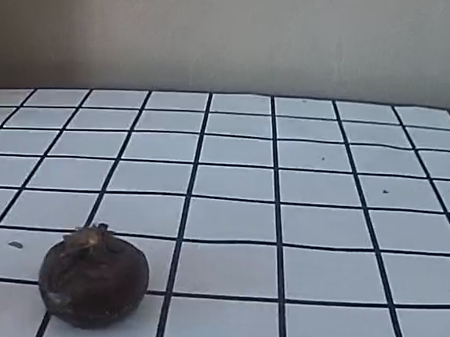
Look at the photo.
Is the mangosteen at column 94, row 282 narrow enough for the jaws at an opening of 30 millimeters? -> no
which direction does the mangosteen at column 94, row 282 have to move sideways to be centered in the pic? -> right
